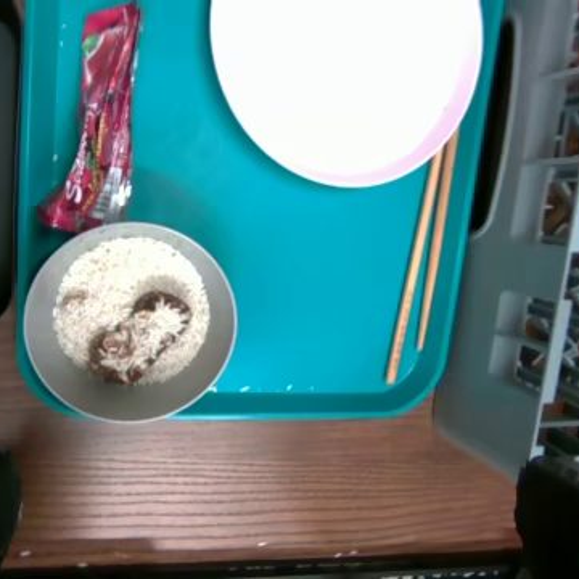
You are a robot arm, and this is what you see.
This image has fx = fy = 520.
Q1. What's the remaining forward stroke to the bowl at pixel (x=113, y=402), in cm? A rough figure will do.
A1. 19 cm.

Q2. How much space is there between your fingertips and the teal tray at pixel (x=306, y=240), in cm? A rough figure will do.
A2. 28 cm.

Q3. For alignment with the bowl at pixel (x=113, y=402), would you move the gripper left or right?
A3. Left.

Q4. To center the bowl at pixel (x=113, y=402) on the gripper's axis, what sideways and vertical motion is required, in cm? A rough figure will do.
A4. Left: 10 cm, down: 13 cm.

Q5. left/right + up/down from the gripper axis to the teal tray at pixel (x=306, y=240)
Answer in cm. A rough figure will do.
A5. Right: 3 cm, down: 6 cm.

